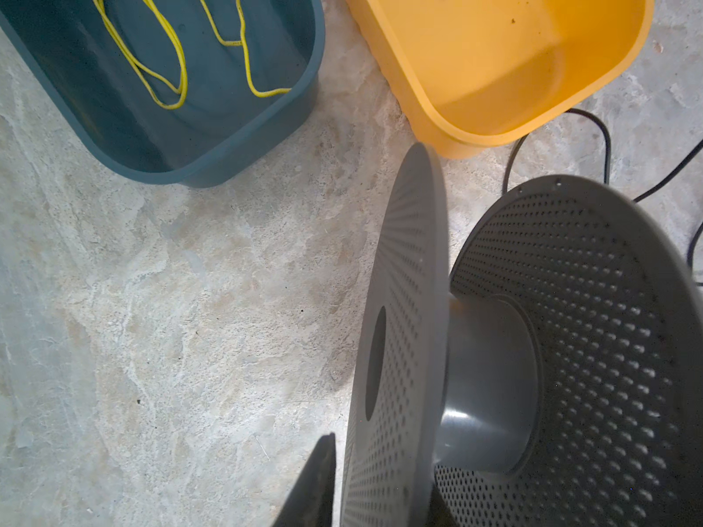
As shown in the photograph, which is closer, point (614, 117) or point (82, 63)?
point (82, 63)

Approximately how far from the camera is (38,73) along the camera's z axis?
186 millimetres

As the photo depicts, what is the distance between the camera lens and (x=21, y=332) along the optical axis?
252mm

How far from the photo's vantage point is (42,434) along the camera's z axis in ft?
0.828

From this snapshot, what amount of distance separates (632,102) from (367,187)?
0.239m

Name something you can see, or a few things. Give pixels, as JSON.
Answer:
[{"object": "teal bin", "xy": [249, 150]}]

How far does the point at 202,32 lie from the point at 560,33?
0.285 m

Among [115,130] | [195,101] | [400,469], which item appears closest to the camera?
[400,469]

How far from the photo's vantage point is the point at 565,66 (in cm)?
24.1

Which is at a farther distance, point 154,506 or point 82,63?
point 154,506

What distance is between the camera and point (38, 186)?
252mm

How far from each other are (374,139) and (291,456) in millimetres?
264

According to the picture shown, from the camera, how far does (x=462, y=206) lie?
251 millimetres

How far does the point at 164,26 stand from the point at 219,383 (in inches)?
9.43

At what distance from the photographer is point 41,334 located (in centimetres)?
25.2

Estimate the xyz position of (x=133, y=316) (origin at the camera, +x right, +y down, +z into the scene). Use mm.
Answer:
(-182, 42, 252)

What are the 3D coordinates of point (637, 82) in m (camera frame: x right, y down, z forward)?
(0.246, -0.145, 0.251)

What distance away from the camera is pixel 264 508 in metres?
0.253
